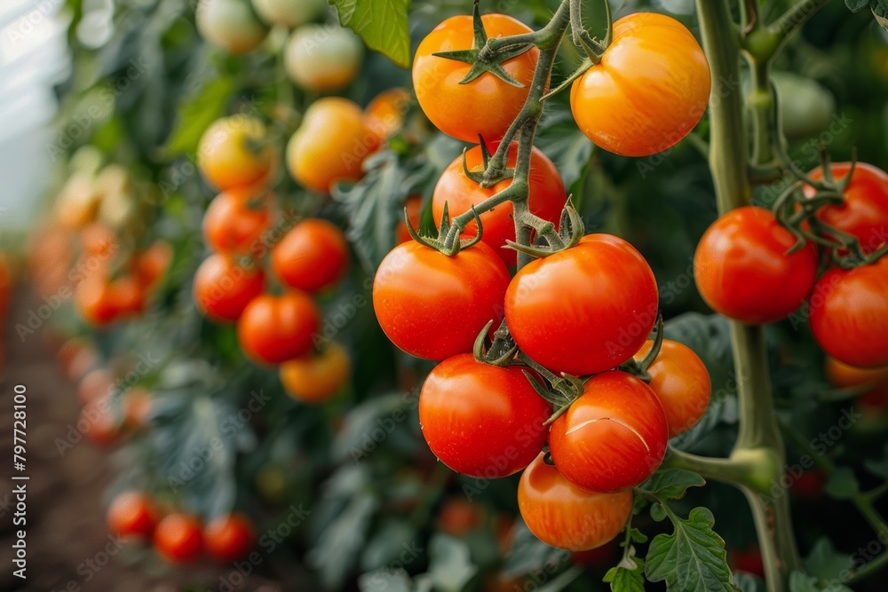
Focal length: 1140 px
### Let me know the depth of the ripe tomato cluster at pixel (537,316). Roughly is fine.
Roughly 48 centimetres.

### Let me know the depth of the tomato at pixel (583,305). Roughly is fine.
Roughly 48 centimetres.

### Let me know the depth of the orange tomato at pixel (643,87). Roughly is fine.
Roughly 49 centimetres.

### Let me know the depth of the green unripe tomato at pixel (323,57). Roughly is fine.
Roughly 98 centimetres.

